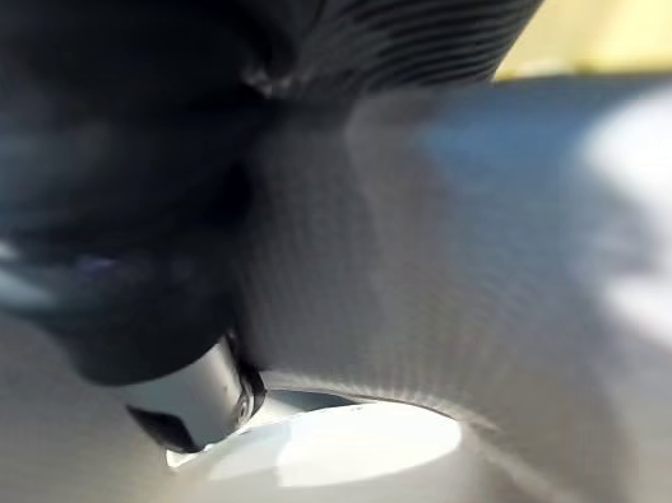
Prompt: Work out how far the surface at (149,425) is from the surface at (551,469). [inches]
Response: 2.7

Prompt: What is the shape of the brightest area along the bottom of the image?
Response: It has a rounded, roughly oval shape.

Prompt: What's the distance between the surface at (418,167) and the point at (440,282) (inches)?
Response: 0.6

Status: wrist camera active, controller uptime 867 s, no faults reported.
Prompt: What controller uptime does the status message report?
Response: The reported controller uptime is 867 s.

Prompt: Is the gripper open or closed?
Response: The view is too close and blurred to determine whether the gripper is open or closed.

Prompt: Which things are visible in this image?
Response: Dark object, silvery part, white surface, grey ridged surface

